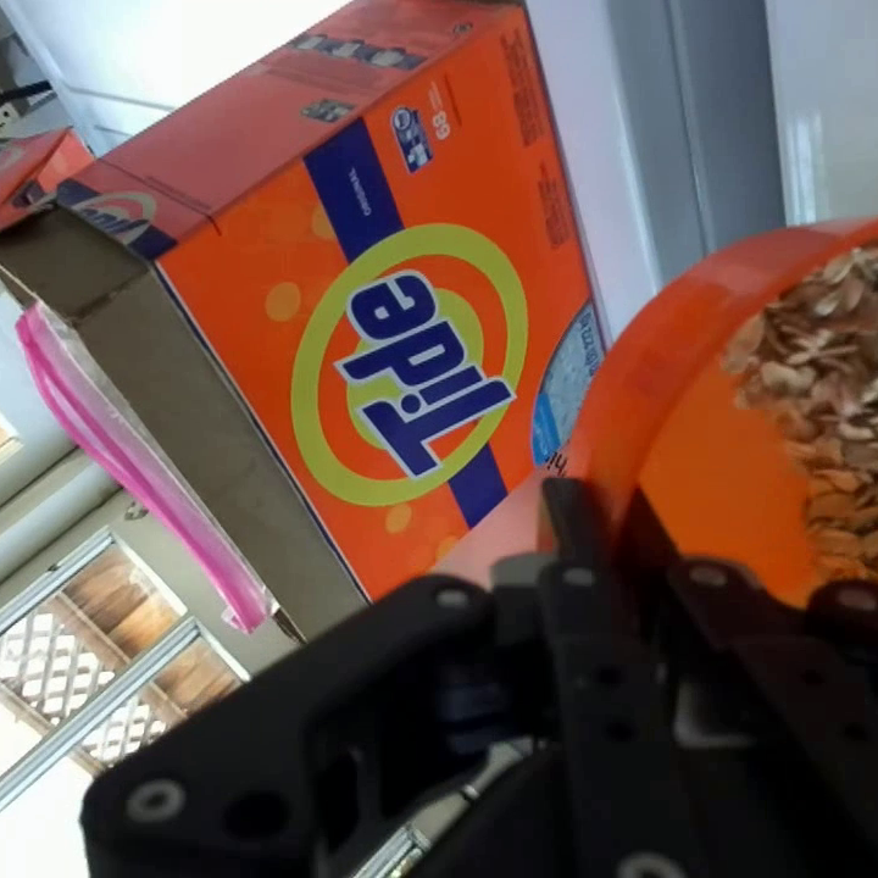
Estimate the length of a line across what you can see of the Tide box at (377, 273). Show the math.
True size ≈ 21.5 cm
Edges: (159, 443), (553, 137)
Size in pixels = √((553 - 159)² + (443 - 137)²) = 499 px
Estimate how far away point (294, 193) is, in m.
0.33
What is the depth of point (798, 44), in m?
0.28
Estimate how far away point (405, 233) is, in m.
0.37
